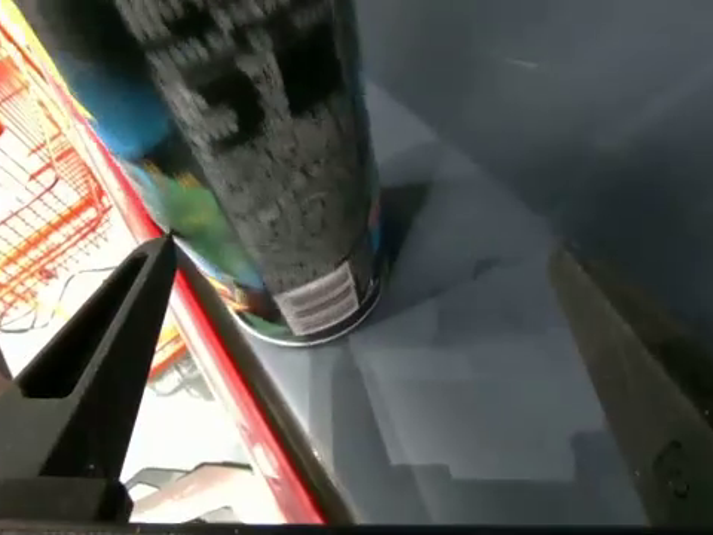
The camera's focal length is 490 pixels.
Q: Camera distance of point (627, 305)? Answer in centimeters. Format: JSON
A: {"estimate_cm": 9.6}
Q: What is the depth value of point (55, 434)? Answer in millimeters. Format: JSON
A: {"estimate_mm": 68}
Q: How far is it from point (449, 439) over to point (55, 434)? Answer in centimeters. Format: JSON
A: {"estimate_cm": 12.3}
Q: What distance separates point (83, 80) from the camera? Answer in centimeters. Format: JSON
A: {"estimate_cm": 8.2}
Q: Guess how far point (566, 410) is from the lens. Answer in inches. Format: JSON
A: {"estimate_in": 6.3}
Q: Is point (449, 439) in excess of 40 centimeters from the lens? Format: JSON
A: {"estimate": false}
